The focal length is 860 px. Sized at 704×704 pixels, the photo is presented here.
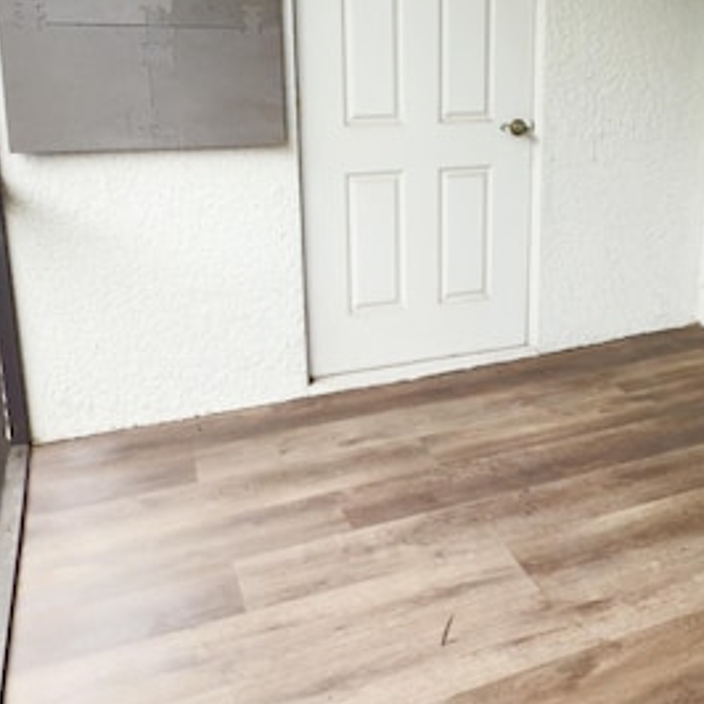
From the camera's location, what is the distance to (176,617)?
223 cm

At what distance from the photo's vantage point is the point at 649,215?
3444 millimetres

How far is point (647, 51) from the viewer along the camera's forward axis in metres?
3.18

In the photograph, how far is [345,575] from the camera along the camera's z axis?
2300mm

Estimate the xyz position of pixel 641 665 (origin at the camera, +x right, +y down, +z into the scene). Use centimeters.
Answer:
(64, 67, 189)

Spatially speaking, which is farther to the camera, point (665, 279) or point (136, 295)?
point (665, 279)

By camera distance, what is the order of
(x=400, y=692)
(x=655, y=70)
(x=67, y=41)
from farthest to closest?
(x=655, y=70)
(x=67, y=41)
(x=400, y=692)

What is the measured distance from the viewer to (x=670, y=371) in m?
3.25

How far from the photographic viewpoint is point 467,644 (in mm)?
2018

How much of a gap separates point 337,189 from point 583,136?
3.30 ft

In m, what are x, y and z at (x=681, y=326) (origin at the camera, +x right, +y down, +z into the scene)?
(1.48, -0.11, 3.67)

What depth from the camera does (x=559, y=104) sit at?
3.16 meters

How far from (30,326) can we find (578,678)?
6.53ft

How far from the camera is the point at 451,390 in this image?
3257mm

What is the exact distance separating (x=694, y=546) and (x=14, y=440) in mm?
2133

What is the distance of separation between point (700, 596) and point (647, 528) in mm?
299

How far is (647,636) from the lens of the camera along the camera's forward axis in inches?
77.4

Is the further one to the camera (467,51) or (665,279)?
(665,279)

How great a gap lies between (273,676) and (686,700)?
87cm

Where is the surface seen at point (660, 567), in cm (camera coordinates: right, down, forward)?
(80, 54, 218)

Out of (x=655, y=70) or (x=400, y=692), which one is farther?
(x=655, y=70)

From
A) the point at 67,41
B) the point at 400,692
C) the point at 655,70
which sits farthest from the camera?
the point at 655,70

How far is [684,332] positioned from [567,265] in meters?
0.67
